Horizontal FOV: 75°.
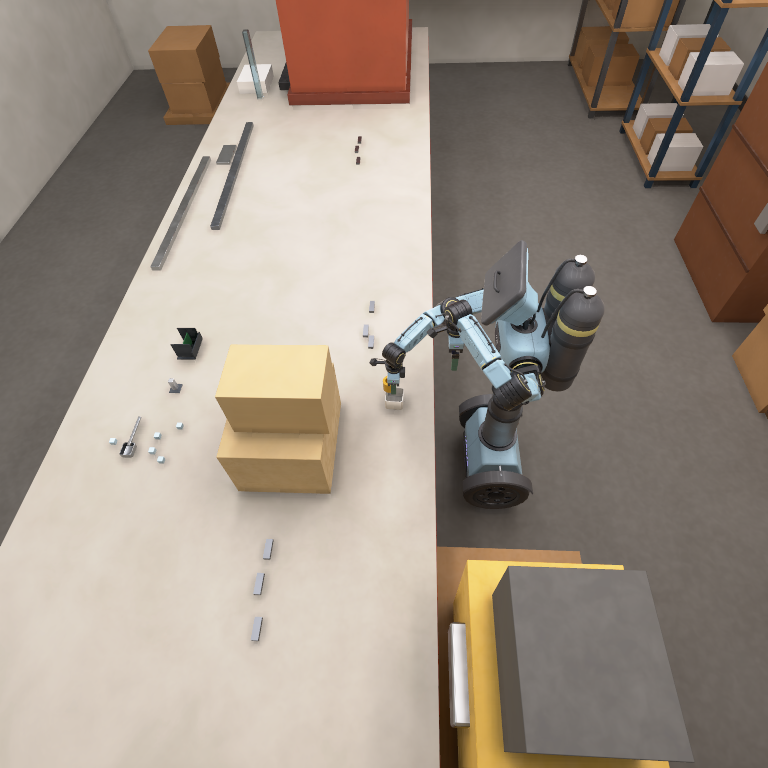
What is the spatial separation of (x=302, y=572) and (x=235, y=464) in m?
0.444

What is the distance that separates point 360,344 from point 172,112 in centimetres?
461.4

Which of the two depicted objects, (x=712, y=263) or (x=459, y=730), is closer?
(x=459, y=730)

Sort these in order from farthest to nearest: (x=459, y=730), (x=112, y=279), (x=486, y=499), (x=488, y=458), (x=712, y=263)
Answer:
(x=112, y=279)
(x=712, y=263)
(x=486, y=499)
(x=488, y=458)
(x=459, y=730)

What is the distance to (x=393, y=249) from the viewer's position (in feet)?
8.999

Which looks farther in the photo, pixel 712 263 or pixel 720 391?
pixel 712 263

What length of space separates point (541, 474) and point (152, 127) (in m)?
5.363

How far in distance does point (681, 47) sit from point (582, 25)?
2239 millimetres

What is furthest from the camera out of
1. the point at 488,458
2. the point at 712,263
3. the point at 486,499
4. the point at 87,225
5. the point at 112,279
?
the point at 87,225

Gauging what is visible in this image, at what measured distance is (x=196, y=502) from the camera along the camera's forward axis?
1911 mm

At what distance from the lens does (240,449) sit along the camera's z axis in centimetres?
172.0

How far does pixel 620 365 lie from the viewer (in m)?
3.277

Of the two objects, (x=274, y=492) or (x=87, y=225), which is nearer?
(x=274, y=492)

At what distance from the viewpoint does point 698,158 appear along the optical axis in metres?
4.654

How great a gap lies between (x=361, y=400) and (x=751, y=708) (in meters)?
2.155

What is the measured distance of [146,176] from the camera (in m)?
4.821

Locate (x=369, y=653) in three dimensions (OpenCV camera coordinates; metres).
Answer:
(-0.046, 0.857, 1.587)

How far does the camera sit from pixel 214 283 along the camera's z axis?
2635 millimetres

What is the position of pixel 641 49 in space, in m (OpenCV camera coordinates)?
(3.015, -3.916, 5.844)

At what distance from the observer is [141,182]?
15.627ft

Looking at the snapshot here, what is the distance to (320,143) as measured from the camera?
3429 mm

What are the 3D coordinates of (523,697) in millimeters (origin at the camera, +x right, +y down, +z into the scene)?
(288, 648, 1031)

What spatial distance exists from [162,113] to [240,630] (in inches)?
229.63
